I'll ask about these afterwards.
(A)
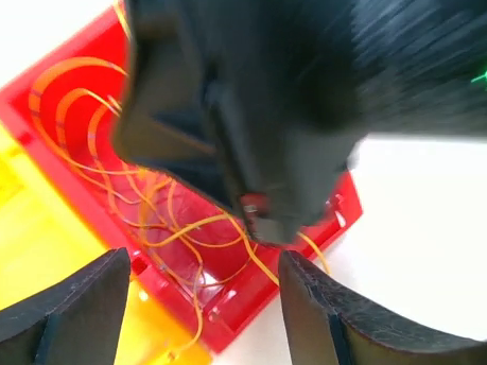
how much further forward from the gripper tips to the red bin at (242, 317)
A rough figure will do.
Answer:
approximately 16 mm
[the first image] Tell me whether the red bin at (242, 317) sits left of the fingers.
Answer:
no
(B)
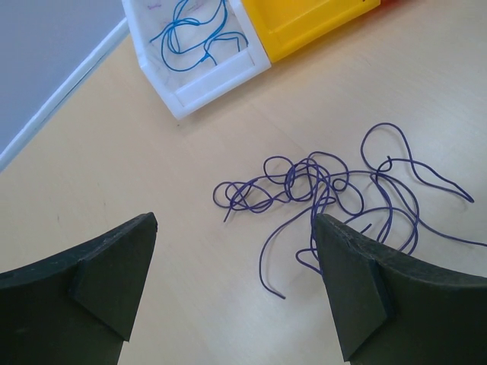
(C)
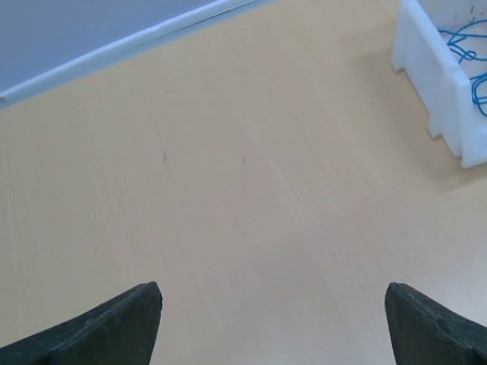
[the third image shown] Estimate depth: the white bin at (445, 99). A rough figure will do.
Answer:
approximately 359 mm
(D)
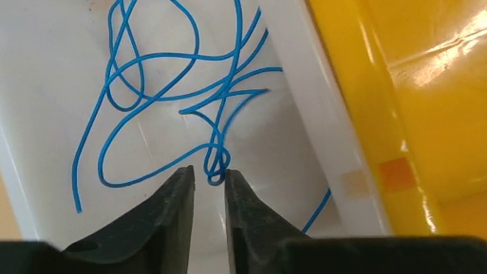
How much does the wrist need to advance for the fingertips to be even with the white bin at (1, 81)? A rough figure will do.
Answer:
approximately 19 mm
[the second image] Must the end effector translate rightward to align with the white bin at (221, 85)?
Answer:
no
